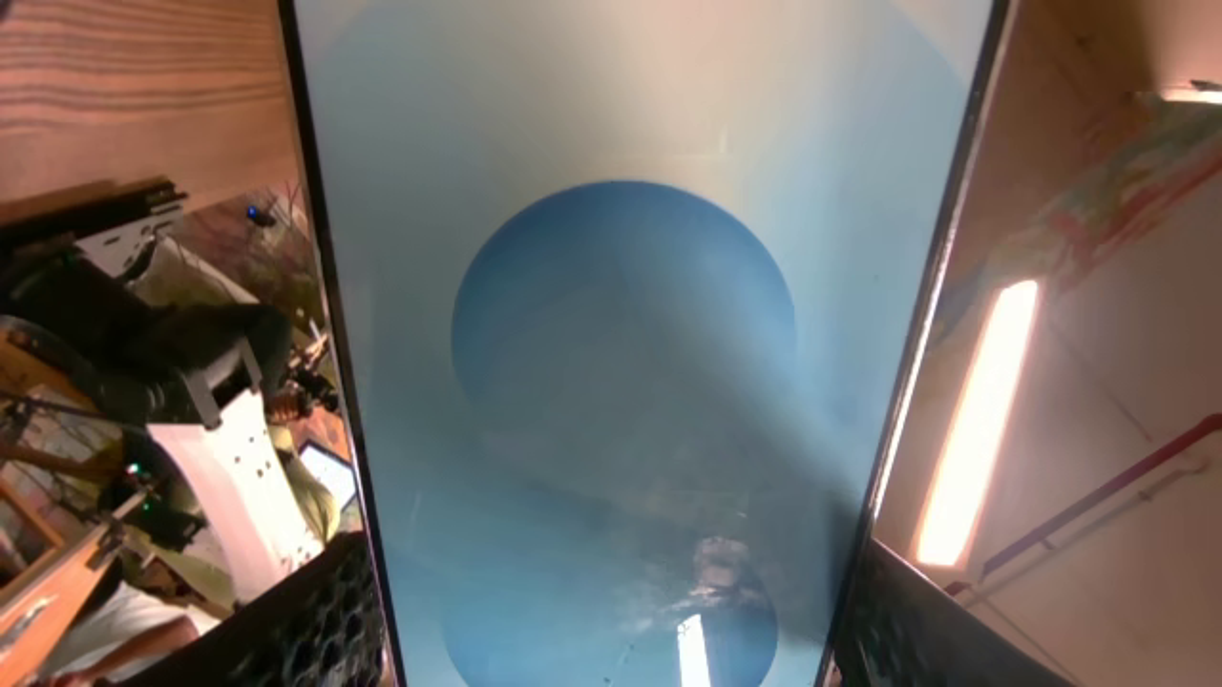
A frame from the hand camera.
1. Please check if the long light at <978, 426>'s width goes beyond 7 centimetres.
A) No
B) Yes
B
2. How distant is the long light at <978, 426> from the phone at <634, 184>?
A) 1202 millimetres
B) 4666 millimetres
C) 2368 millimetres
C
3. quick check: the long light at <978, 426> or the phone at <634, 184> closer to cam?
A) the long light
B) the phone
B
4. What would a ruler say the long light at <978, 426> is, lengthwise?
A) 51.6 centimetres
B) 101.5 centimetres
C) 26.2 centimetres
B
